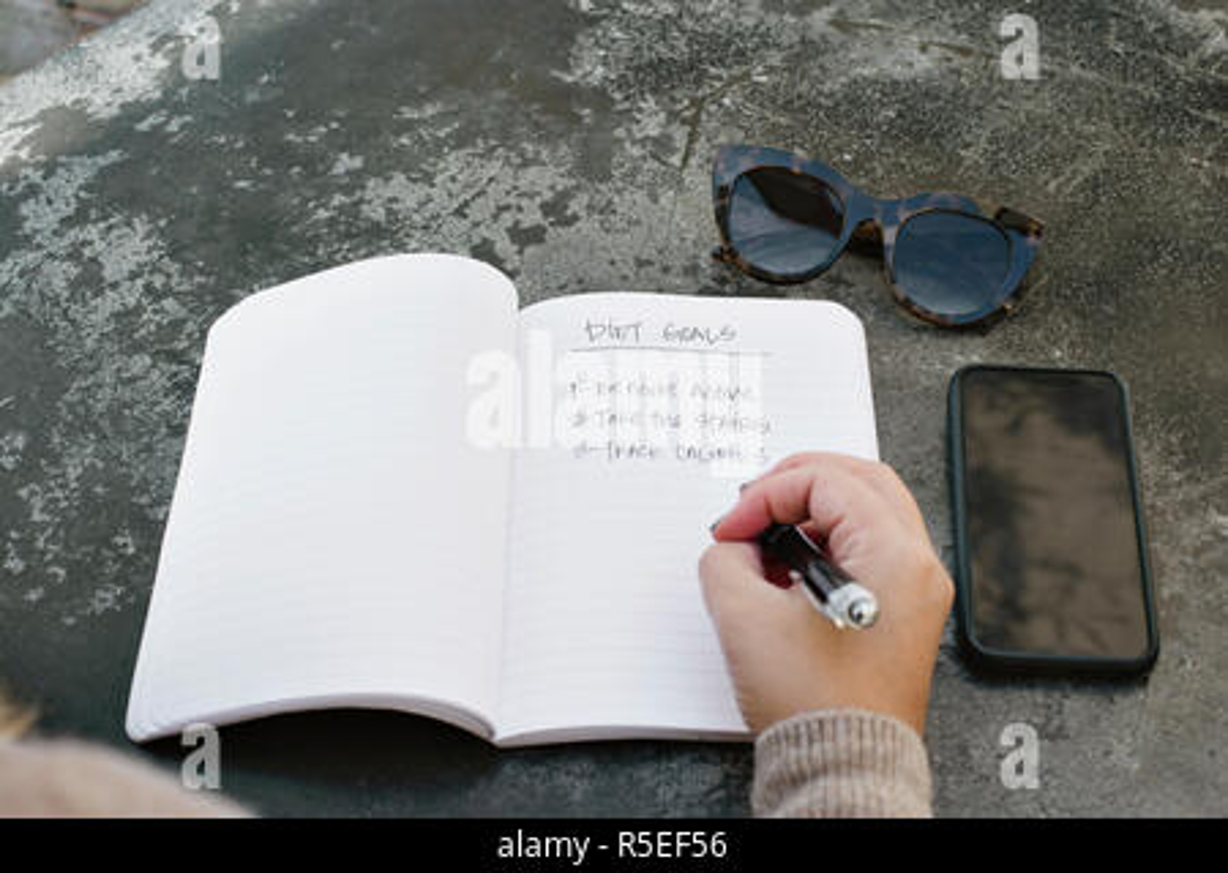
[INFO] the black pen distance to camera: 56.0 cm.
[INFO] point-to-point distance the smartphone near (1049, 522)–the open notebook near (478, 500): 23.6 cm.
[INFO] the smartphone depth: 62.2 cm.
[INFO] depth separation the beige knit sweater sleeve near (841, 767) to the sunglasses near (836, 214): 17.6 cm.
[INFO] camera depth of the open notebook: 61.4 cm.
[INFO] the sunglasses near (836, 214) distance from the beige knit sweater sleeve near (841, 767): 28.6 cm.
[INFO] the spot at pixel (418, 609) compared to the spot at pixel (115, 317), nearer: The spot at pixel (418, 609).
